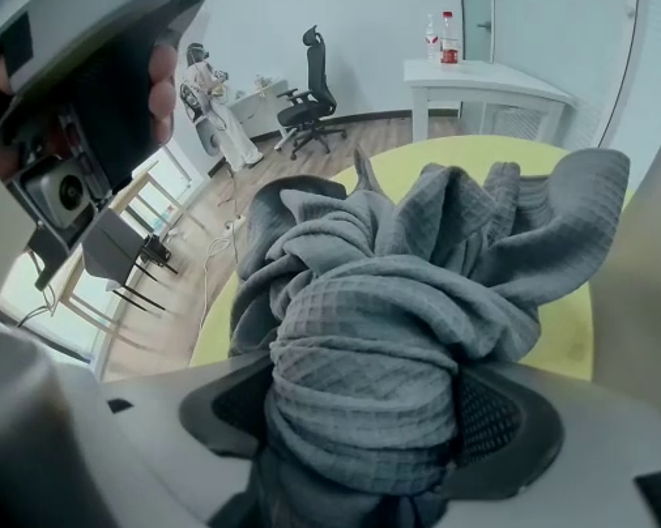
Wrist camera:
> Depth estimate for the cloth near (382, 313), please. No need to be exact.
8 cm.
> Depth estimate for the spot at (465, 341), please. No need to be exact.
7 cm.
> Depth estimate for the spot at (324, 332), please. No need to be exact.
8 cm.
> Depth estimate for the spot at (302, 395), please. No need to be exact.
7 cm.
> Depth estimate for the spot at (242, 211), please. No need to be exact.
174 cm.
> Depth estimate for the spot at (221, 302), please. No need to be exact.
22 cm.
